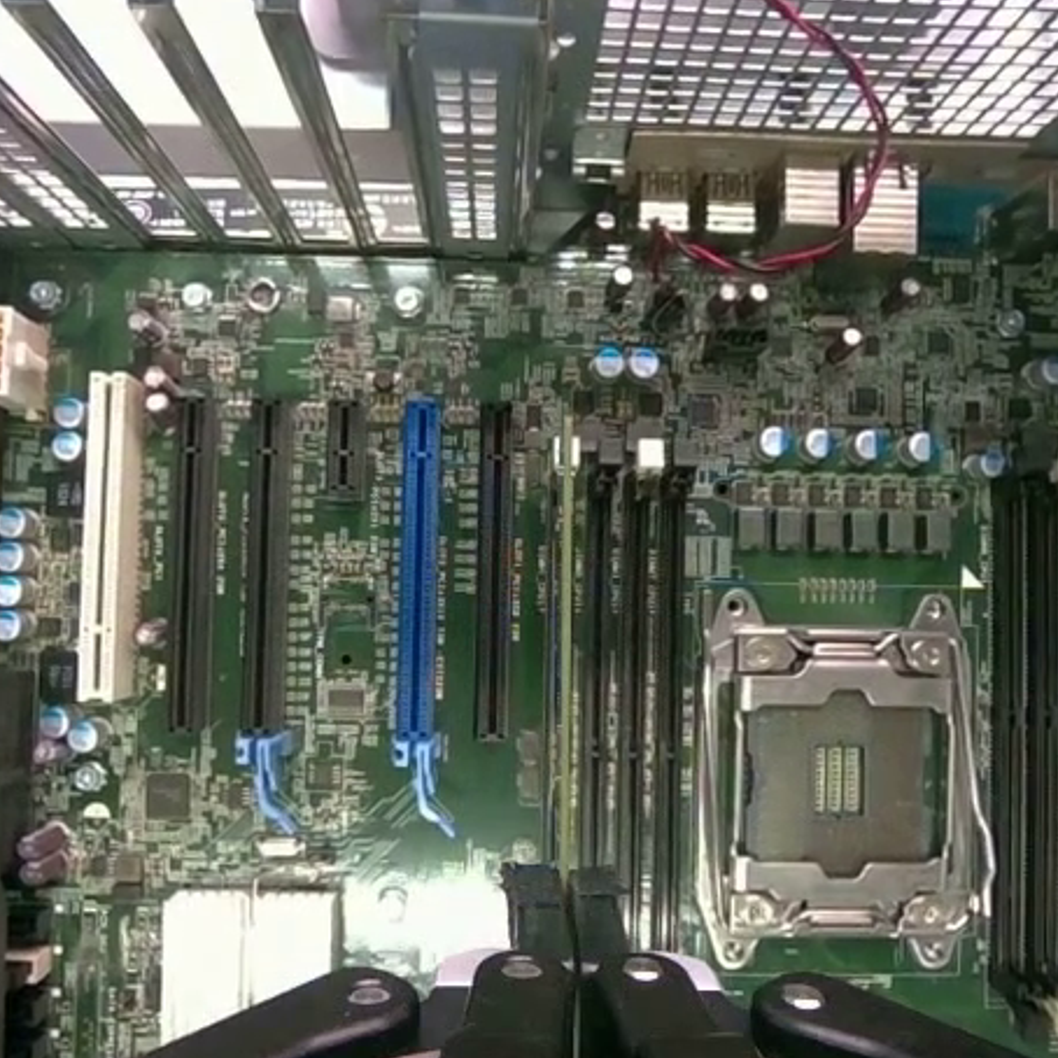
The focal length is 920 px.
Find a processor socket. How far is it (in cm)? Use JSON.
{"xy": [837, 793], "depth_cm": 25.2}
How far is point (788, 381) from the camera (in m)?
0.26
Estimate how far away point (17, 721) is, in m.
0.24
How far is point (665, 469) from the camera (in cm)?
24.4
